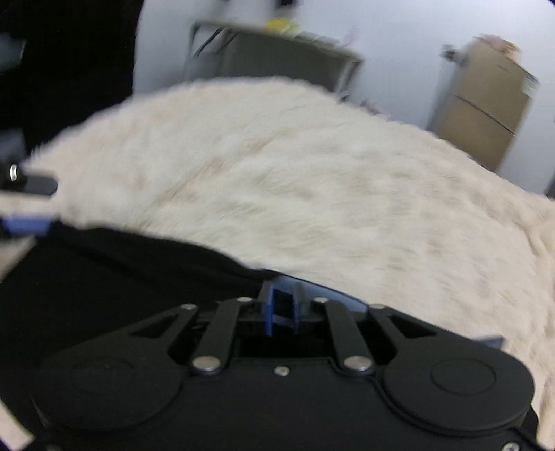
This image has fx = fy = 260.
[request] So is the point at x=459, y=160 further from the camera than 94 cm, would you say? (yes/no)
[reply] no
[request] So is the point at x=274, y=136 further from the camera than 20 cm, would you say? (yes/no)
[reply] yes
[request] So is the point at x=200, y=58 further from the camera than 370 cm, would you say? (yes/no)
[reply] no
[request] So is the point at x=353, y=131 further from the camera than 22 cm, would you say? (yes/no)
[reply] yes
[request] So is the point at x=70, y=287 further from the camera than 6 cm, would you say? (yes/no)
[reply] yes
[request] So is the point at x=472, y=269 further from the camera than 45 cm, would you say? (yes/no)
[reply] no
